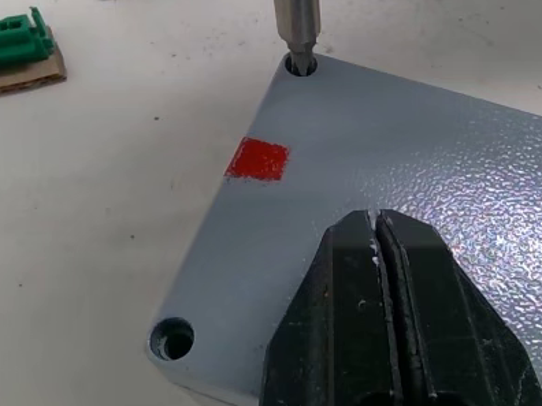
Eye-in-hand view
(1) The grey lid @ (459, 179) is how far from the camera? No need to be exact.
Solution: 11 cm.
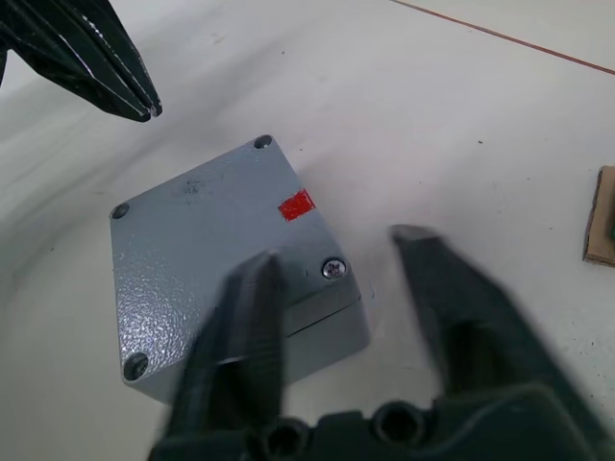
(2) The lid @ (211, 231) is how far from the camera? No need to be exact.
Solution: 11 cm.
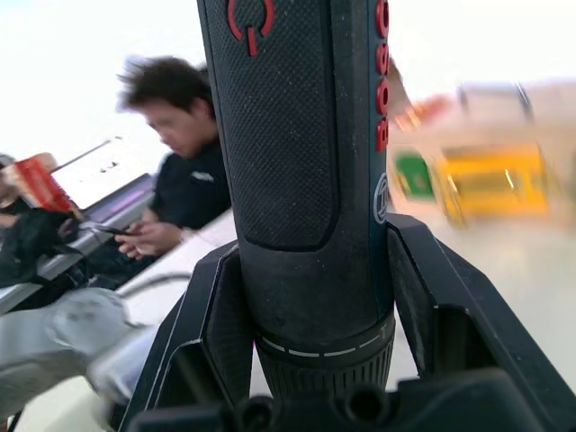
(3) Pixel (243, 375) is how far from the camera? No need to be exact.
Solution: 8 cm.
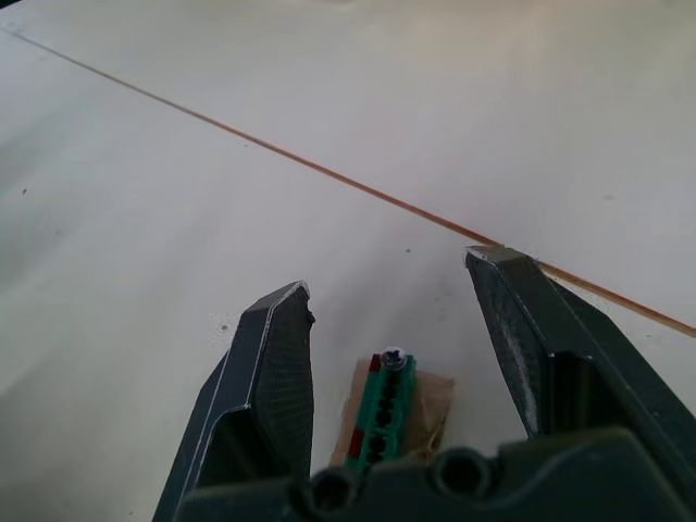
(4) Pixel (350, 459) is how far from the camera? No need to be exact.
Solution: 10 cm.
